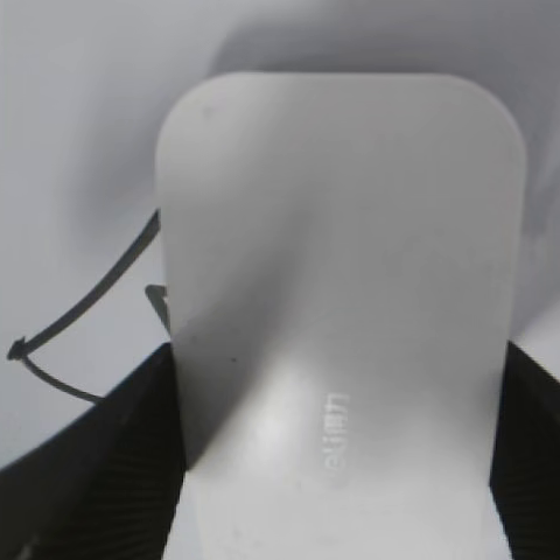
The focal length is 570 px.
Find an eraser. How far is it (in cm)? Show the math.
Location: (340, 293)
Endpoints: (170, 316), (509, 316)
Apparent size = 509 - 170 = 339 px
True size: about 6.0 cm
Distance from the camera = focal length * true size / apparent size = 570 * 6.0 / 339 = 10.1 cm
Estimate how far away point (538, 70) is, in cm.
12.2
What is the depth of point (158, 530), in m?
0.097
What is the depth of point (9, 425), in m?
0.170
